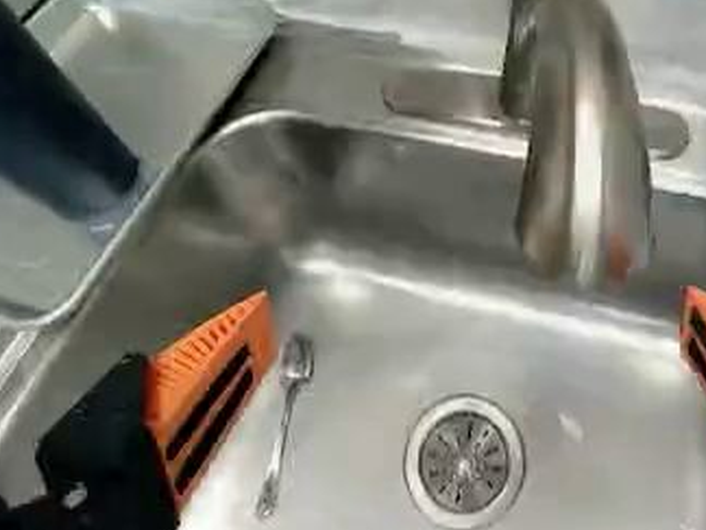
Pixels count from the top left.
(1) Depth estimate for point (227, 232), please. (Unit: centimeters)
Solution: ~53.0 cm
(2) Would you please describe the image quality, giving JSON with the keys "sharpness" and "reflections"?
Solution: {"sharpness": "somewhat soft and blurry", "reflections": "bright glare on the shiny metal surfaces"}
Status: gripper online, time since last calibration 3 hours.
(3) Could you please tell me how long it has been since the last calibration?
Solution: It has been 3 hours since the last calibration.
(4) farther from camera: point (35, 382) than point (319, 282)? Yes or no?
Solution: no
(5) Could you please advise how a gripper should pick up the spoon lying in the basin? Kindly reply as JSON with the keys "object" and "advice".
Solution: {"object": "spoon", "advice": "Close the fingers gently across the thin handle, keep the fingertips from pressing hard on the basin, and lift slowly so it does not slip."}
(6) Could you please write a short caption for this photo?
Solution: A gripper with orange fingers reaches into a stainless steel sink.
